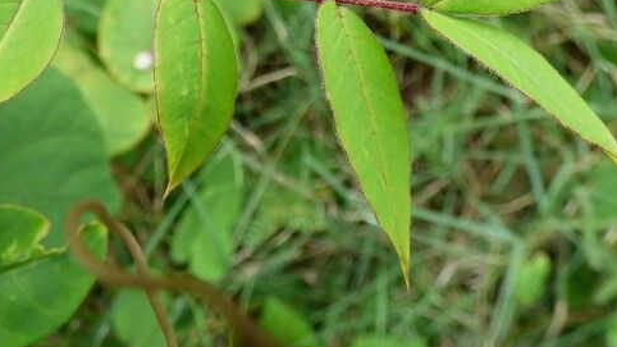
Roughly how long would you say the green leaflet at (368, 119) is?
[A] 2.8 centimeters
[B] 10.7 centimeters
[C] 5.5 centimeters
[C] 5.5 centimeters

Camera-to-green leaflet at (368, 119) range?
[A] 84.4 centimeters
[B] 27.2 centimeters
[C] 57.9 centimeters
[D] 39.7 centimeters
[B] 27.2 centimeters

